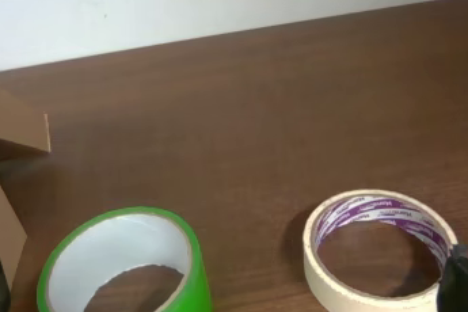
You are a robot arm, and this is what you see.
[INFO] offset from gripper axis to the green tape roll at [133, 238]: Left 2 inches, down 5 inches
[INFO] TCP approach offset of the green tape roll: 6 inches
